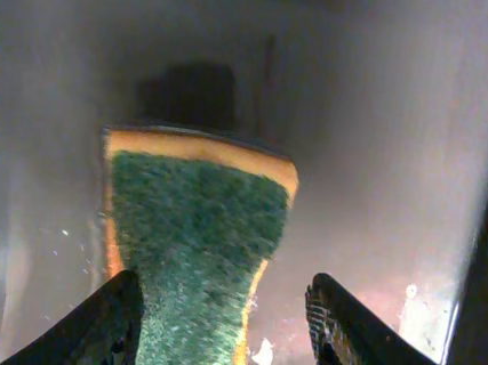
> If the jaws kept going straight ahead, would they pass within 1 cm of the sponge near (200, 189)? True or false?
False
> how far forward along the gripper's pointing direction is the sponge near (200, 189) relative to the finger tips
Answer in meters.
0.008
